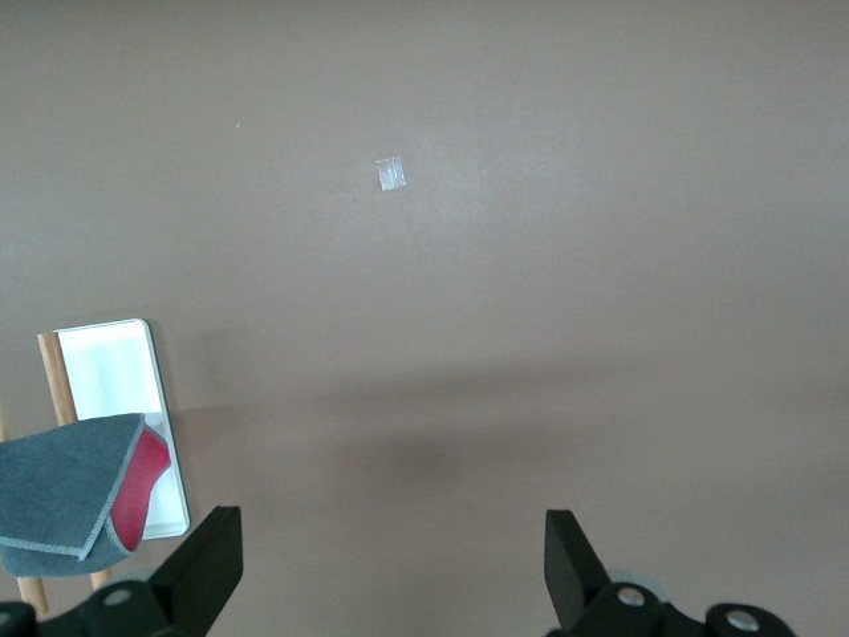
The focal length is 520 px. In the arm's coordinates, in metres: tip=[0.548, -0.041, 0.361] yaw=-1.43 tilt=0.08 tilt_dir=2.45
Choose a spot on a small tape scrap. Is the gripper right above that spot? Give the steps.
Small tape scrap: at (390, 173)
Spot straight below the gripper: (439, 335)
Error right in the picture ≈ -0.045 m
Error up in the picture ≈ 0.163 m
Picture right, in the arm's axes = (cos(yaw), sin(yaw)) = (cos(-1.43), sin(-1.43)) = (0.140, -0.990)
Picture up, in the arm's axes = (-sin(yaw), cos(yaw)) = (0.990, 0.140)
Move = error right · picture right + error up · picture up = -0.045 · (0.140, -0.990) + 0.163 · (0.990, 0.140) = (0.155, 0.067) m
New position = tip + move = (0.548, -0.041) + (0.155, 0.067) = (0.703, 0.026) m
Length of the move = √(0.155² + 0.067²) = 0.169 m
Lined up (within 0.02 m)? 0.169 ≥ 0.02, so no
